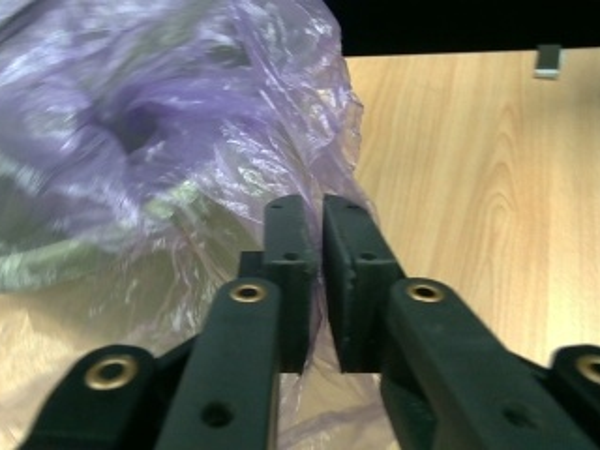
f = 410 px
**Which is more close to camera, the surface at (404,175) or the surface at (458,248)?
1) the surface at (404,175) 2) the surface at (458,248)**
2)

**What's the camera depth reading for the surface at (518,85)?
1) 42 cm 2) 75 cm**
1)

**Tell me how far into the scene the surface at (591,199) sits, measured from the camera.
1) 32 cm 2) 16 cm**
1)

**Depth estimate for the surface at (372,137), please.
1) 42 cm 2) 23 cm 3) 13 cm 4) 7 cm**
1)

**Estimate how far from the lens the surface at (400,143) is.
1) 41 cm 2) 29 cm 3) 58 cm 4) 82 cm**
1)

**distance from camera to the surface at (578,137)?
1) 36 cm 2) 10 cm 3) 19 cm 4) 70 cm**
1)

